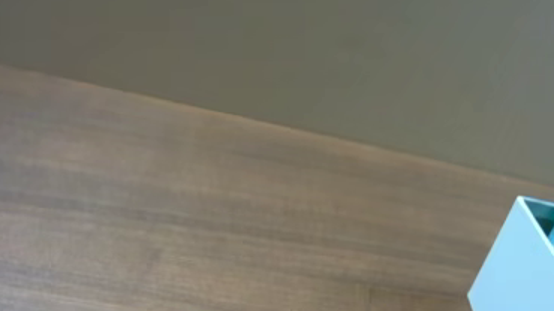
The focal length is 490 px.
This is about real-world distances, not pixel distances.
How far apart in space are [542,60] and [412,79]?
15.8 cm

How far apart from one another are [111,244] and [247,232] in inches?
4.23

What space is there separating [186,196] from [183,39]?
0.226 meters

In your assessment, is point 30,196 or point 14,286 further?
point 30,196

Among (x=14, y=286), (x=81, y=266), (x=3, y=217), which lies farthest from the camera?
(x=3, y=217)

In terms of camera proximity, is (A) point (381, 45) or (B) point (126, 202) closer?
(B) point (126, 202)

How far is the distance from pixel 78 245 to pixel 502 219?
425 mm

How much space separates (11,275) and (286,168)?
280 mm

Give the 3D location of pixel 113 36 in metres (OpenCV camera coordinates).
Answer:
(-0.187, -0.137, 0.603)

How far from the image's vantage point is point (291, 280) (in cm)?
37.5

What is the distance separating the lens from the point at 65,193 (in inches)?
16.79

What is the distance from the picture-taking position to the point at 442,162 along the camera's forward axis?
0.626 meters

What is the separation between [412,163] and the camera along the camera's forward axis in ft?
1.981

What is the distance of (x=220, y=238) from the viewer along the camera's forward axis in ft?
1.335

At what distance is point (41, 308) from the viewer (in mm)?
315

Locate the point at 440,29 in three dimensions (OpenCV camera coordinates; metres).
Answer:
(0.191, -0.147, 0.557)

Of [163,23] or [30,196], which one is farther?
[163,23]

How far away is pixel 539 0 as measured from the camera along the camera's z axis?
0.529 m

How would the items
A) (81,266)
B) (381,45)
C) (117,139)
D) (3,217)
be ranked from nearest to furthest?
(81,266)
(3,217)
(117,139)
(381,45)

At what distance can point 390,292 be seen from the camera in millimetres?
380

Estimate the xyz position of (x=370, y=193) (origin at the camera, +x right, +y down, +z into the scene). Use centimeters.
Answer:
(10.2, 4.1, 51.8)

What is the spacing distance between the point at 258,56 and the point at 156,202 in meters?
0.239

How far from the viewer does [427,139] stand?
24.45 inches
